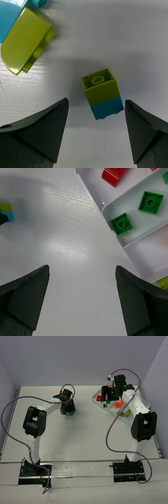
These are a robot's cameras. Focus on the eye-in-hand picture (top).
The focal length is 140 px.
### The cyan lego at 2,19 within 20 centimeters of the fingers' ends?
yes

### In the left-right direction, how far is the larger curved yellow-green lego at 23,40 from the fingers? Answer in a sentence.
Centering the tool tip on the larger curved yellow-green lego at 23,40 calls for a sideways translation of 50 millimeters to the left.

